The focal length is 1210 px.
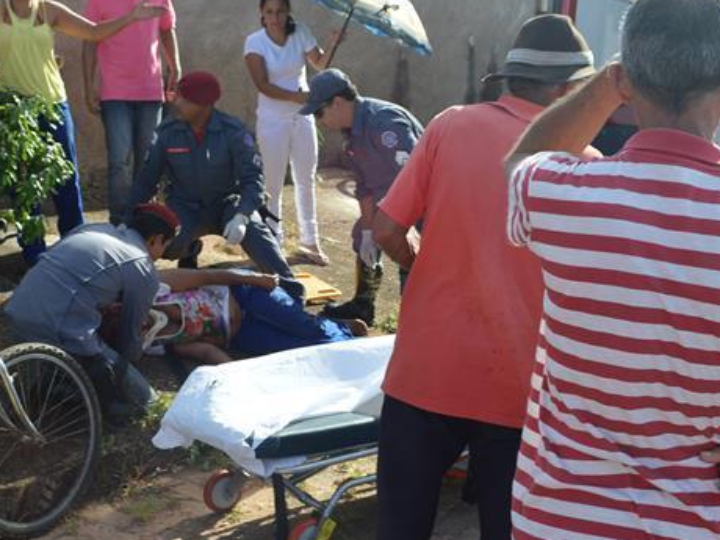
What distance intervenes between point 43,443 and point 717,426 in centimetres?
304

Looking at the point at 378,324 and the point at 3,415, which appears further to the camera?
the point at 378,324

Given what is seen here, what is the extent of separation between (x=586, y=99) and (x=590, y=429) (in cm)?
66

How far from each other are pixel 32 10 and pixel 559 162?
4.97 m

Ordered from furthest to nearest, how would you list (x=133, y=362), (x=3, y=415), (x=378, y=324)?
(x=378, y=324) > (x=133, y=362) > (x=3, y=415)

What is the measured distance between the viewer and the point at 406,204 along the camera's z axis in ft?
10.9

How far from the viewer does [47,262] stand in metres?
4.98

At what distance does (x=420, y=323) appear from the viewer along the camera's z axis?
3.30m

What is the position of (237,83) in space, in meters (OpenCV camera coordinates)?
(-0.99, -1.50, 9.73)

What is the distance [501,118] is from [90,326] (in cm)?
237

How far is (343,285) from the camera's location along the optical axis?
7881 millimetres

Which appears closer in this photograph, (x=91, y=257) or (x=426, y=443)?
(x=426, y=443)

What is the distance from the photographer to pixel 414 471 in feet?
11.0

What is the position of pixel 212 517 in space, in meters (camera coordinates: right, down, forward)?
(-0.58, 0.97, 4.71)

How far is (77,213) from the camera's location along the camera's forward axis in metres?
6.75

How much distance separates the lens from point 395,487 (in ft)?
11.0

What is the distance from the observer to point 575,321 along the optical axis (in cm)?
217

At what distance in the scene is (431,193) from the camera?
327cm

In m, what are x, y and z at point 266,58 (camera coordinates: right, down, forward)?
(-0.61, -1.39, 7.98)

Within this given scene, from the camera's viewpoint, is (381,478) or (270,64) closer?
(381,478)

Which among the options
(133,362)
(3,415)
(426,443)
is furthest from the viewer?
(133,362)

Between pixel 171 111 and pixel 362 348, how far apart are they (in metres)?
2.39

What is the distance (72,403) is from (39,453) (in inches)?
9.1
